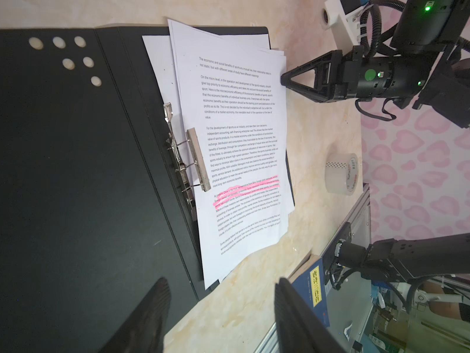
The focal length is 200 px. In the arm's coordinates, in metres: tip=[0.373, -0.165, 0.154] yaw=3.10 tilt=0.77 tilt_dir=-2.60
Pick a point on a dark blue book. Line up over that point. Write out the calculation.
Dark blue book: at (308, 284)
Where the gripper would land: (131, 220)
Gap right in the picture ≈ 0.365 m
Gap up in the picture ≈ -0.200 m
Picture right, in the arm's axes = (cos(yaw), sin(yaw)) = (cos(3.10), sin(3.10)) = (-0.999, 0.042)
Picture up, in the arm's axes = (-sin(yaw), cos(yaw)) = (-0.042, -0.999)
Move = gap right × picture right + gap up × picture up = 0.365 × (-0.999, 0.042) + (-0.200) × (-0.042, -0.999) = (-0.356, 0.215) m
Target = tip + move = (0.373, -0.165) + (-0.356, 0.215) = (0.017, 0.050) m
Length of the move = √((-0.356)² + 0.215²) = 0.416 m
Lined up to begin with (within 0.02 m)? 0.416 ≥ 0.02, so no
